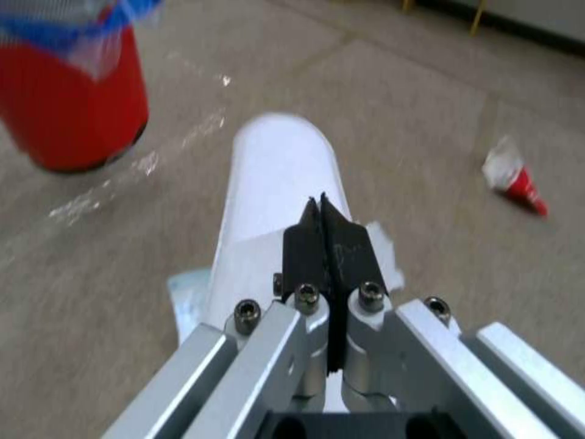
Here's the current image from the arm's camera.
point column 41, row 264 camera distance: 422 mm.
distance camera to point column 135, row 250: 454 mm.
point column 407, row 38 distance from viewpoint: 1230 mm.
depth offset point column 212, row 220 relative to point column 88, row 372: 167 mm.
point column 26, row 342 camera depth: 356 mm.
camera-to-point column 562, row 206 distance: 649 mm.
